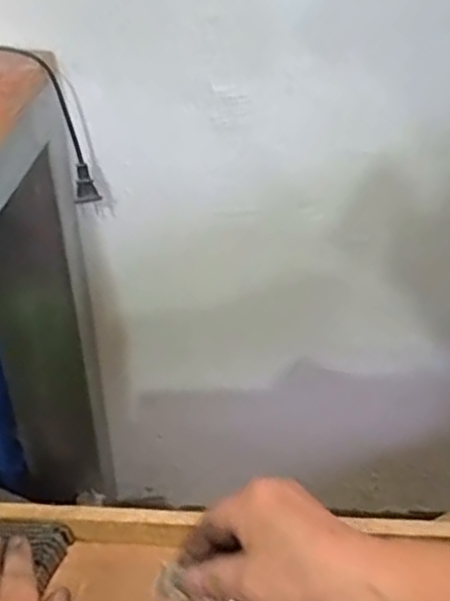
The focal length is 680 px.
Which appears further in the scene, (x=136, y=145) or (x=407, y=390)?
(x=407, y=390)

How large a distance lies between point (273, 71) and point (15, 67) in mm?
230

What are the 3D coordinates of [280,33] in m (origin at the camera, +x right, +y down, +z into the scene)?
(0.052, -0.248, 0.625)

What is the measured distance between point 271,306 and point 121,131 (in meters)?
0.264

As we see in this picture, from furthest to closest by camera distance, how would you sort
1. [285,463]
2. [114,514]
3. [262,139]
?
[285,463]
[262,139]
[114,514]

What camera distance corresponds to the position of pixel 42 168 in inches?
25.75

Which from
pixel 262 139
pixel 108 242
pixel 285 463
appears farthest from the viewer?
pixel 285 463

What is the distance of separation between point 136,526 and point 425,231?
46.8 cm

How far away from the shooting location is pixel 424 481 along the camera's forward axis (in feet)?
3.254

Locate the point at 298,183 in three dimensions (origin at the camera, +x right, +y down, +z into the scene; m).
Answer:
(0.078, -0.124, 0.717)

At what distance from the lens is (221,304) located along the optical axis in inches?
31.57

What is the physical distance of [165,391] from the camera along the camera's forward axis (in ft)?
3.055

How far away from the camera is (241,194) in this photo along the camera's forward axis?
0.731 metres

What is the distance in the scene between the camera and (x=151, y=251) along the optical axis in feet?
2.514

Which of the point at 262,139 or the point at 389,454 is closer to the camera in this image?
the point at 262,139

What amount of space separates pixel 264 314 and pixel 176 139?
23.4 cm

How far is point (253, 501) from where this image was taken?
35.5 centimetres

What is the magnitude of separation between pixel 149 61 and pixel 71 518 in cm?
41.2

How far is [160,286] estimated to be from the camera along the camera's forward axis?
0.789 metres

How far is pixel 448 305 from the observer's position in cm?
80.2

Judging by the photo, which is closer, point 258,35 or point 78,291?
point 258,35

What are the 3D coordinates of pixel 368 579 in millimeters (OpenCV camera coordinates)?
(66, 127, 313)

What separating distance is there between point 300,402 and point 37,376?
33.1cm
